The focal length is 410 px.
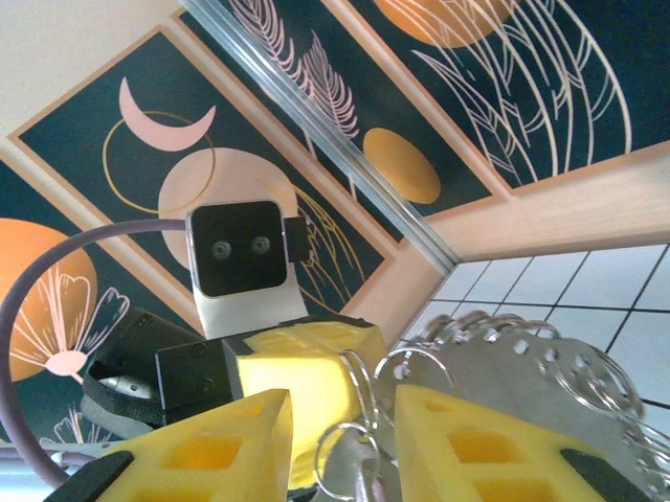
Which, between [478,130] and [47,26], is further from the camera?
[47,26]

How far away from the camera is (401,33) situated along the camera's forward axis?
1.745 ft

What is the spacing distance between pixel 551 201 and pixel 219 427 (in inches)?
23.79

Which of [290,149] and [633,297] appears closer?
[633,297]

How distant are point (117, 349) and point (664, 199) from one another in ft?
1.801

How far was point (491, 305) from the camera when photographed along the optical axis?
2.101ft

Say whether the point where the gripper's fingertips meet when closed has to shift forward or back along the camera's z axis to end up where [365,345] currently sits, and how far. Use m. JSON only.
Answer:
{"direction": "forward", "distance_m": 0.030}

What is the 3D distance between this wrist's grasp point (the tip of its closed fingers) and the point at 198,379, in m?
0.098

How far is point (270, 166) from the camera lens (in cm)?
80.2

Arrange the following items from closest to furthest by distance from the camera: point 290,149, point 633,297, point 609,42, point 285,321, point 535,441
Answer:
1. point 535,441
2. point 285,321
3. point 609,42
4. point 633,297
5. point 290,149

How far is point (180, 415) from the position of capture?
0.537ft

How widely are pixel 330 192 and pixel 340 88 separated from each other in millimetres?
206

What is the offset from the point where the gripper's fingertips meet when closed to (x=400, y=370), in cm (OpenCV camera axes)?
(1.8, 0.2, 3.6)

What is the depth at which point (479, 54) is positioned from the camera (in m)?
0.477

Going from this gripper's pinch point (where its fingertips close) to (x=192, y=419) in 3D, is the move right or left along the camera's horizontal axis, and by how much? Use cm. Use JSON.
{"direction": "left", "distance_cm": 2.8}

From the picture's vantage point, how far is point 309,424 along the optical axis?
11.1cm

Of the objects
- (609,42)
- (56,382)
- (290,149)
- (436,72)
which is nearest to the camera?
(609,42)

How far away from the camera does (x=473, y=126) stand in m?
0.568

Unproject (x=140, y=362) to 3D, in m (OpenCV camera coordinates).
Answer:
(-0.107, 0.059, 0.228)

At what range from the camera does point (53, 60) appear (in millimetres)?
691

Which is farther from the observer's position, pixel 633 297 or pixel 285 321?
pixel 633 297

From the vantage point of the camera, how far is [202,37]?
2.535 ft

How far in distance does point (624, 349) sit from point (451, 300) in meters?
0.354

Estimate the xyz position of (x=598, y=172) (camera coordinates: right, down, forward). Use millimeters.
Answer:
(313, -99, 486)

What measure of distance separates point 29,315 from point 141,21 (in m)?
0.544

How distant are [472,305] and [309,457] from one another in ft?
2.024

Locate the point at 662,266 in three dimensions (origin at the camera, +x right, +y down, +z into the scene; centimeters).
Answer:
(35.7, 1.2, 44.6)
